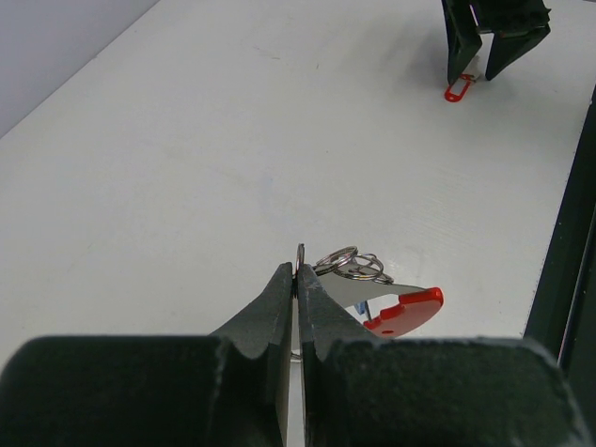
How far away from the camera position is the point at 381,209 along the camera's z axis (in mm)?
407

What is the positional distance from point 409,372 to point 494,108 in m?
0.518

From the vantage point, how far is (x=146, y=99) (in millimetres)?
534

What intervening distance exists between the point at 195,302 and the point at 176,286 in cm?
2.9

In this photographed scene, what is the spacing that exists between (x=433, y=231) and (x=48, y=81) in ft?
1.912

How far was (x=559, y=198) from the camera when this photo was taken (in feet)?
1.291

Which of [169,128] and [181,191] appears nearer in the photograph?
[181,191]

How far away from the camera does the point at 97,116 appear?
0.525 meters

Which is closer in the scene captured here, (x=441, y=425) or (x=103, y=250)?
(x=441, y=425)

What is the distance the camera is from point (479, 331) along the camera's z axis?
1.098 feet

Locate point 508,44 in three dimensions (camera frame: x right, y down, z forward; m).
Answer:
(0.248, -0.211, 0.432)

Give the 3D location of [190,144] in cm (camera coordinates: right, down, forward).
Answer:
(-14.1, -10.4, 48.3)

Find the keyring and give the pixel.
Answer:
(349, 264)

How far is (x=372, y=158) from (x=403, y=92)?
0.120 m

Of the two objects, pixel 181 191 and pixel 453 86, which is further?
pixel 453 86

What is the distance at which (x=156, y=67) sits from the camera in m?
0.568

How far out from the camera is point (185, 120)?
19.88 inches

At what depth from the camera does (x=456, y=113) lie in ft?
1.527
